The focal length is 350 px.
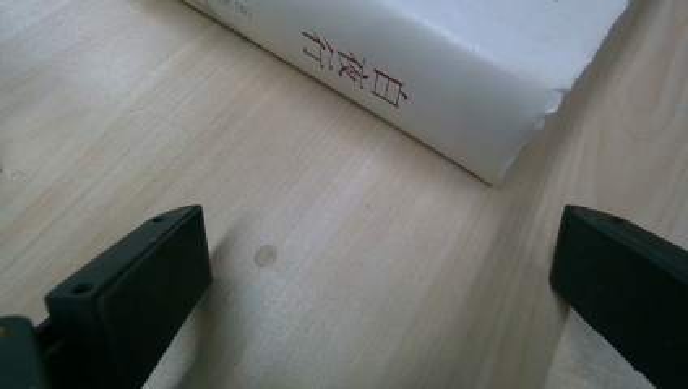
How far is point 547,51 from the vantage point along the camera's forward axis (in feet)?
0.266

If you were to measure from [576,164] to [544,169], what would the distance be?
0.012m

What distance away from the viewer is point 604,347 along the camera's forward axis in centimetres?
8.9

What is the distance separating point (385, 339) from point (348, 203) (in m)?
0.039

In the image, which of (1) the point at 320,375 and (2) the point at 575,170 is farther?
(2) the point at 575,170

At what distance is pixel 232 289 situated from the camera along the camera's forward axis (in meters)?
0.094

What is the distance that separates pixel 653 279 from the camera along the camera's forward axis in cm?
6.1

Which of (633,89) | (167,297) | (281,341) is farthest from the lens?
(633,89)

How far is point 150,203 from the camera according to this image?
0.346 feet

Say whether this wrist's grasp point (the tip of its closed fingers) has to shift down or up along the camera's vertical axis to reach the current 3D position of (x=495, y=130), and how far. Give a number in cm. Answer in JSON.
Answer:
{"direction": "up", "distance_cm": 2.4}

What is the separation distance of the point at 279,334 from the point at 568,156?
0.106 metres

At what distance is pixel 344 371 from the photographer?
3.35 inches

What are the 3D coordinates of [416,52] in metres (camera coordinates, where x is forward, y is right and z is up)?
(0.090, 0.018, 0.036)

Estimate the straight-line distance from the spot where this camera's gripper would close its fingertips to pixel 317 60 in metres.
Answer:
0.055

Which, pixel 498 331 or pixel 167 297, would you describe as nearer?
pixel 167 297

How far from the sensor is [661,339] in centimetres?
6.0

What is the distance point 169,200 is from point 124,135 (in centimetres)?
3.2

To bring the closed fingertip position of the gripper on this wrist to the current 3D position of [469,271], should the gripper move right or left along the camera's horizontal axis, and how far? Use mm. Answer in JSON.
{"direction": "right", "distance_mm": 25}

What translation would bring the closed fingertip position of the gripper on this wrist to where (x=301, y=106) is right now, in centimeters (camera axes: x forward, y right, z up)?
(1.0, -2.5, 3.8)

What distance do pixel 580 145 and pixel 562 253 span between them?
2.19 inches

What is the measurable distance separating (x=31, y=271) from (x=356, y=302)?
0.292ft

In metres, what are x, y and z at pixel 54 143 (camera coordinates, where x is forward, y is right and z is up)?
(0.115, -0.096, 0.017)

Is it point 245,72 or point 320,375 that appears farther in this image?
point 245,72

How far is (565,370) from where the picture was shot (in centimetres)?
8.6

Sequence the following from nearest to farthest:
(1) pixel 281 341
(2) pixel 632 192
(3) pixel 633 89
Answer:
(1) pixel 281 341 → (2) pixel 632 192 → (3) pixel 633 89

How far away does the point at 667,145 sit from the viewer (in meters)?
0.119

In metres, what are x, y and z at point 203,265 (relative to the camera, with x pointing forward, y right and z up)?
(0.081, -0.032, -0.016)
